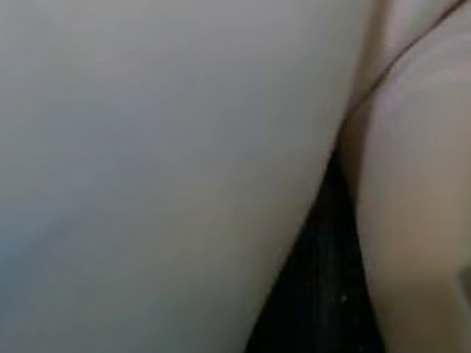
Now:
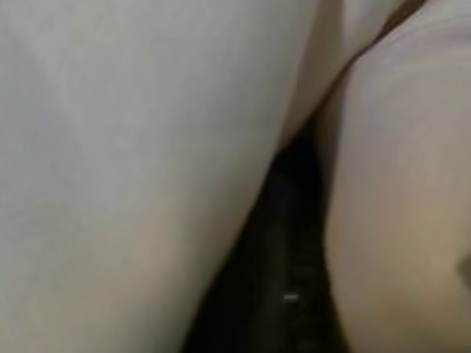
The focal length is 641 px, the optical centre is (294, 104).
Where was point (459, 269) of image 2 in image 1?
moved
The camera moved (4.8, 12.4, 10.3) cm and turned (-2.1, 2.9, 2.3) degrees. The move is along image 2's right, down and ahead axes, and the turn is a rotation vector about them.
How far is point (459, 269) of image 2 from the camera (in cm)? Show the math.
Match in image 1: it moved, so can't triangulate
Estimated depth ~ 5.8 cm
